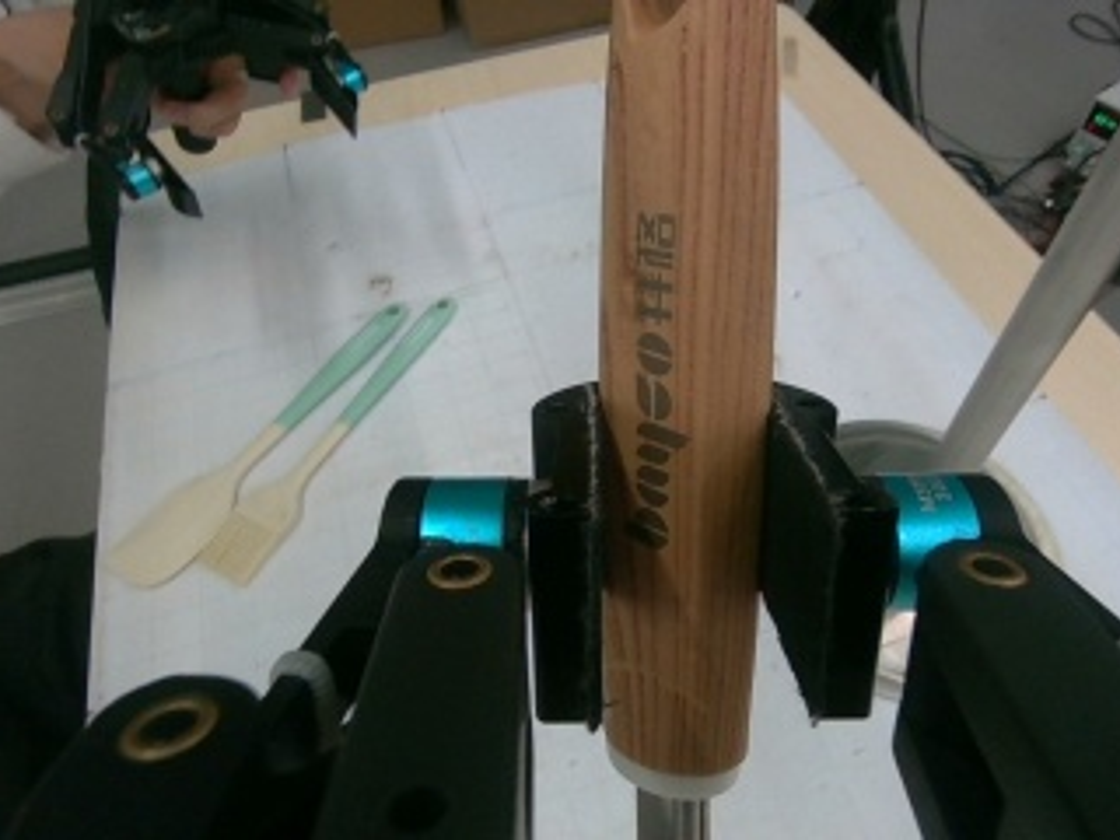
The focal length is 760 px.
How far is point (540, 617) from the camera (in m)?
0.080
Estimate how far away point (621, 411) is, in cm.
9.2
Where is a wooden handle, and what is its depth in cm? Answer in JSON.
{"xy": [694, 71], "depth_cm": 8.0}
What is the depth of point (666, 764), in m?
0.104
